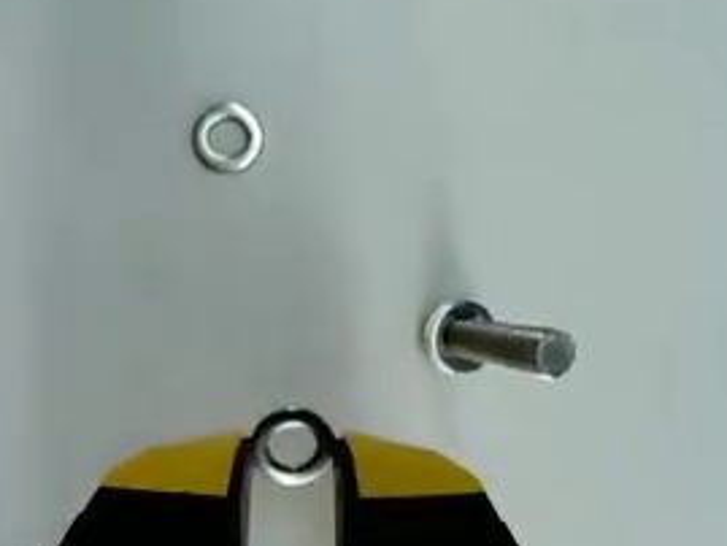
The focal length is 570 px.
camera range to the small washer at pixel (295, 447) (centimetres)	13.2
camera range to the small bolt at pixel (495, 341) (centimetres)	12.3
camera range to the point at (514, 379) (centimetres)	16.3
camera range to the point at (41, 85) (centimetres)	14.1
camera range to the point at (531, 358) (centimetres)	10.4
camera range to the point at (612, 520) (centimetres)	16.9
